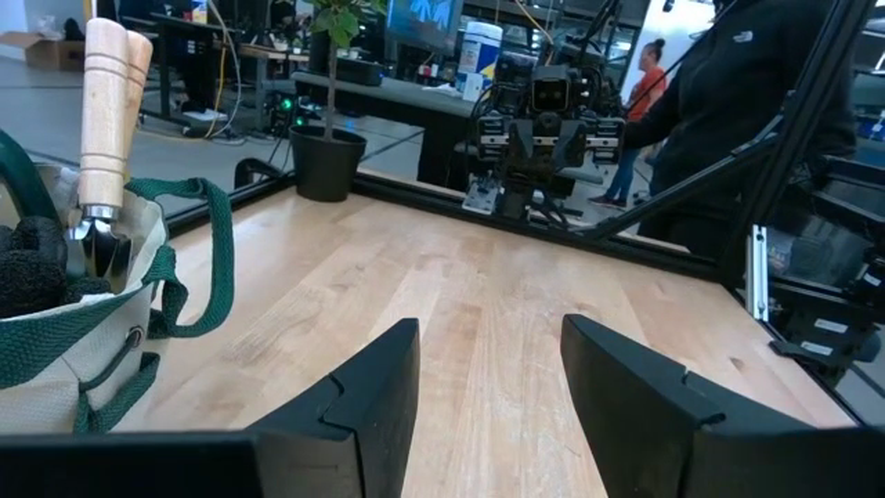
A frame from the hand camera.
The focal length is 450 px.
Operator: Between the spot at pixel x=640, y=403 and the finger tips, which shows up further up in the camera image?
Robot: the finger tips
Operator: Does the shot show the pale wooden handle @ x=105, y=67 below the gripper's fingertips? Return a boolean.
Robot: false
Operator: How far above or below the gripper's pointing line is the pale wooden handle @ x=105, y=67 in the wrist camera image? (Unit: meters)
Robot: up: 0.067
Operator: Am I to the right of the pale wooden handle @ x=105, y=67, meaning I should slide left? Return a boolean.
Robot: true
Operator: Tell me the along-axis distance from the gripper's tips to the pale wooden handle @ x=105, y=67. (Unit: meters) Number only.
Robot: 0.135
